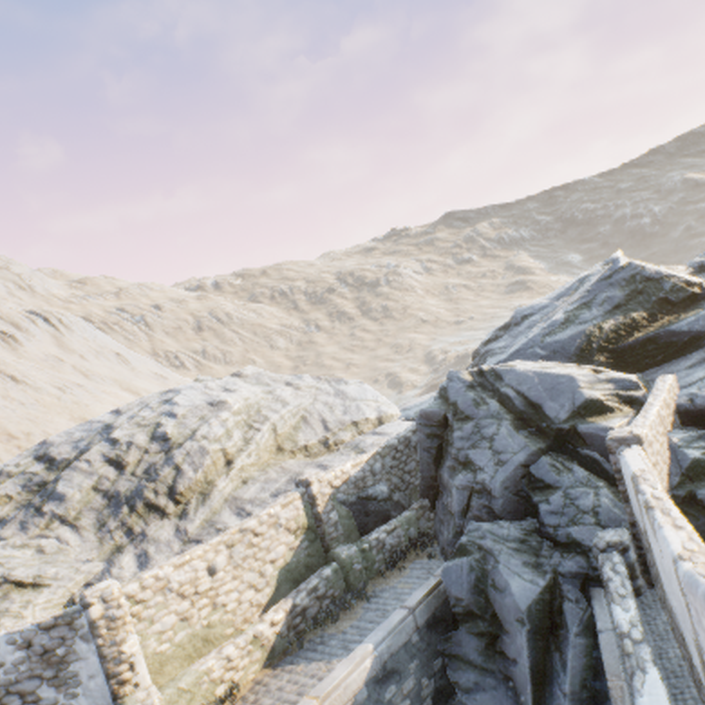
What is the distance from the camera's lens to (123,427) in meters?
24.5

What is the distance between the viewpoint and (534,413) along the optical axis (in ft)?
51.4

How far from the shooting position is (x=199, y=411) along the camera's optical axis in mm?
24556

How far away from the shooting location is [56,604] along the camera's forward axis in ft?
53.1

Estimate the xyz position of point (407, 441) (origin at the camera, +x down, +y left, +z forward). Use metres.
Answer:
(3.12, -2.00, 20.03)

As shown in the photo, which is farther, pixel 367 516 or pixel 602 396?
pixel 367 516

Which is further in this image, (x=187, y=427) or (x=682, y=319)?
(x=187, y=427)

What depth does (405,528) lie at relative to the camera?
17.8 m

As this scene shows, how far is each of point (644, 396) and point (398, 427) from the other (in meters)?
10.1

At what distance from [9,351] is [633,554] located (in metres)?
72.6

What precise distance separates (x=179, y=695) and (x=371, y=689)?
12.8 ft

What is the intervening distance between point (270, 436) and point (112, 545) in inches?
270

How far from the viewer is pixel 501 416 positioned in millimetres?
15936

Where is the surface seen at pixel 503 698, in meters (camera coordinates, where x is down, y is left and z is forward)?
(7.71, -3.41, 12.79)

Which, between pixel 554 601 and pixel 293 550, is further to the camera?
pixel 293 550

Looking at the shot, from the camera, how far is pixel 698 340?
1789 centimetres

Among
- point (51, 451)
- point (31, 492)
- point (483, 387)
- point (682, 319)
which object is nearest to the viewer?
point (483, 387)

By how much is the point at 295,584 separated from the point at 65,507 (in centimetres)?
913

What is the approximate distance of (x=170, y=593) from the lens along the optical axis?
13.4 m

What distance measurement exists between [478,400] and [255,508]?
7.67 m

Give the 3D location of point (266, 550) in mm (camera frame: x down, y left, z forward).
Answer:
(5114, 2128, 15312)

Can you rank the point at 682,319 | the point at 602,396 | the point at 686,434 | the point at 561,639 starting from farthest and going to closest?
the point at 682,319, the point at 602,396, the point at 686,434, the point at 561,639

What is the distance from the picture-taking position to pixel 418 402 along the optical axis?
92.5ft
